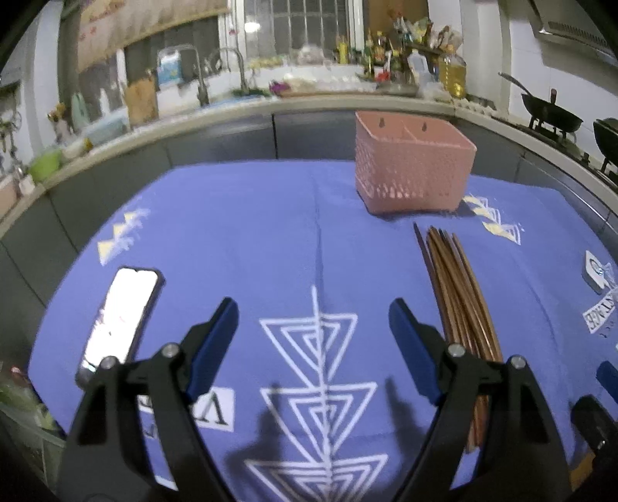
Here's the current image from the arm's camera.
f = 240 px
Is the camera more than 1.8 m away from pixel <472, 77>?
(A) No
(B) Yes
(A) No
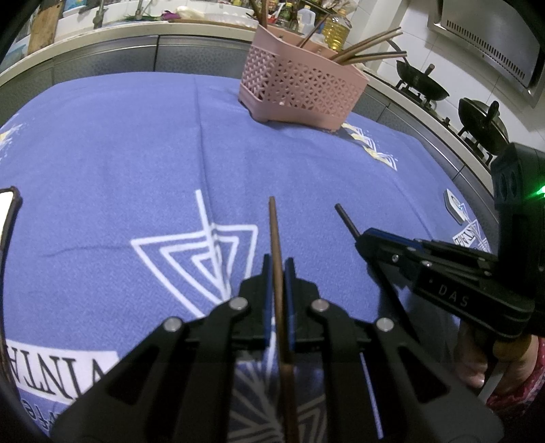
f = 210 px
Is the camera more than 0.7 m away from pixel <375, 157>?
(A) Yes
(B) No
(B) No
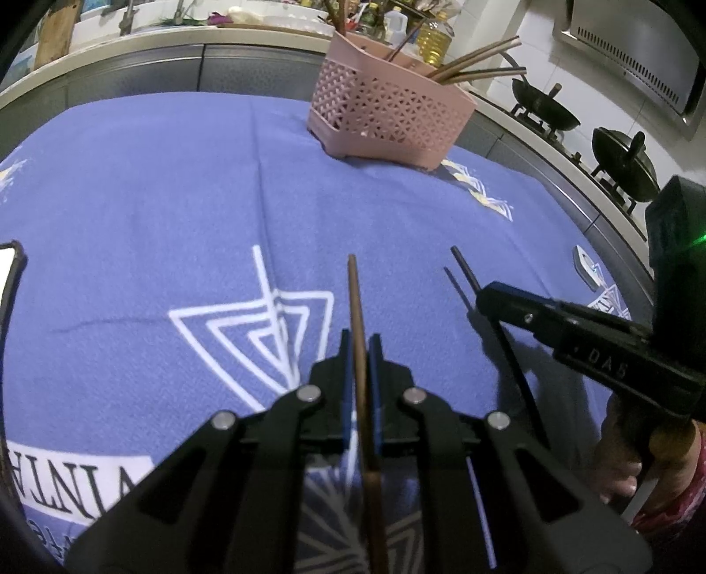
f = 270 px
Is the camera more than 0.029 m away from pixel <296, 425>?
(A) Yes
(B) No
(A) Yes
